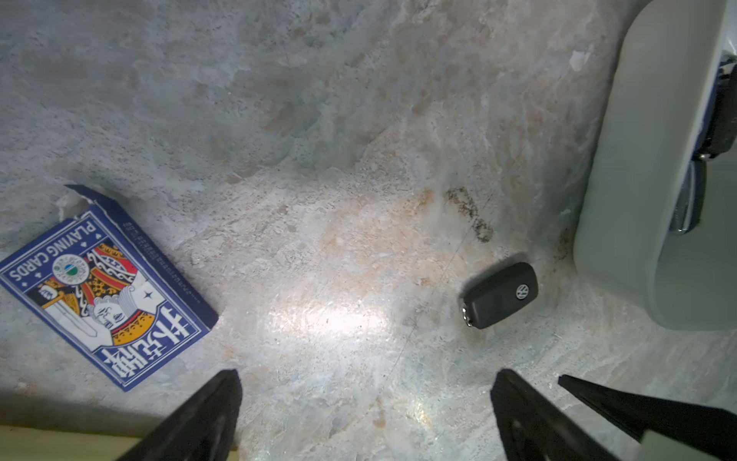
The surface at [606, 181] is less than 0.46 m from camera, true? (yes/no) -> Yes
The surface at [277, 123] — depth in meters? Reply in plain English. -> Looking through the camera, the surface at [277, 123] is about 0.161 m away.
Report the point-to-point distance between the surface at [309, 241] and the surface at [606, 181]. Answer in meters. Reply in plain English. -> Measured point to point, the surface at [309, 241] and the surface at [606, 181] are 0.239 m apart.
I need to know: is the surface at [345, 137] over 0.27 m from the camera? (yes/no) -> No
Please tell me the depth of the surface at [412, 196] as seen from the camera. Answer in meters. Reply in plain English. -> Along the camera's viewing axis, the surface at [412, 196] is 0.190 m out.
